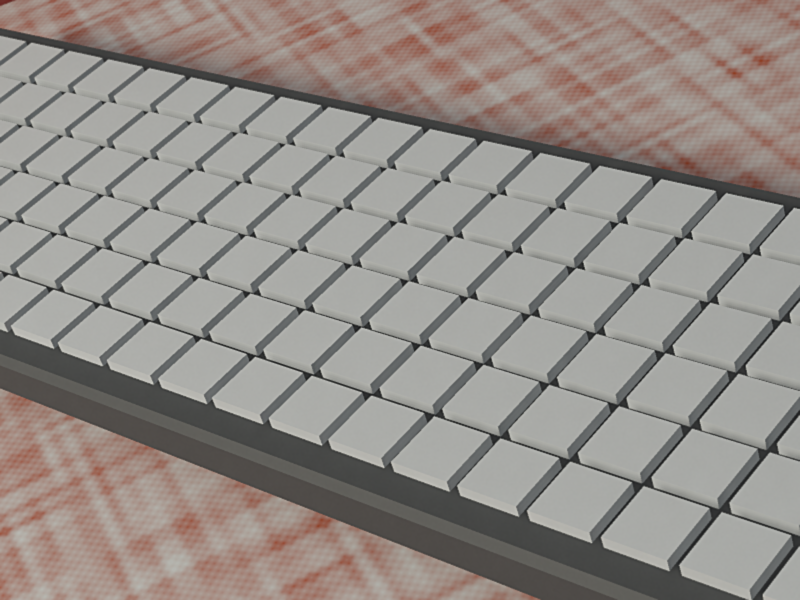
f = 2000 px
Depth comparison of the spot at pixel [585, 489] and the spot at pixel [58, 373]: the farther is the spot at pixel [58, 373].
The camera is separated from the spot at pixel [667, 257] by 0.48 metres.
The distance from the camera to the spot at pixel [293, 119] is 0.57 metres.
The camera is separated from the spot at pixel [335, 224] by 0.52 metres.
The spot at pixel [220, 219] has a depth from the camera of 0.54 metres.
The depth of the spot at pixel [103, 249] is 0.54 metres.
